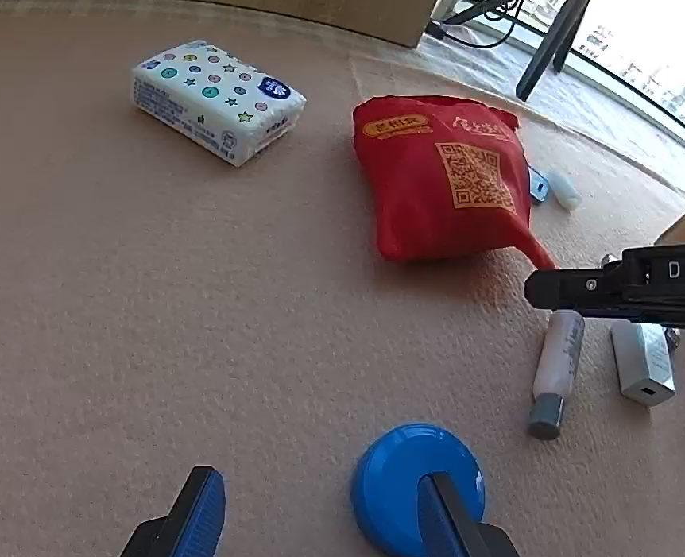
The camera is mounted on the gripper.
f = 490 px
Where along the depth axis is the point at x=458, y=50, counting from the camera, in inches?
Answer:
17.6
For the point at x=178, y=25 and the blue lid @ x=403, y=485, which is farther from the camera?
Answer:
point at x=178, y=25
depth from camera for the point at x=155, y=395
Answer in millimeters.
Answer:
154
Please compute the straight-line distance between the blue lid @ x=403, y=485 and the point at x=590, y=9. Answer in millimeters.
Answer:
680
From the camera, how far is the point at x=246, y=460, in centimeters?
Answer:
15.2
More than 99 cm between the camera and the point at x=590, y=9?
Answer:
No
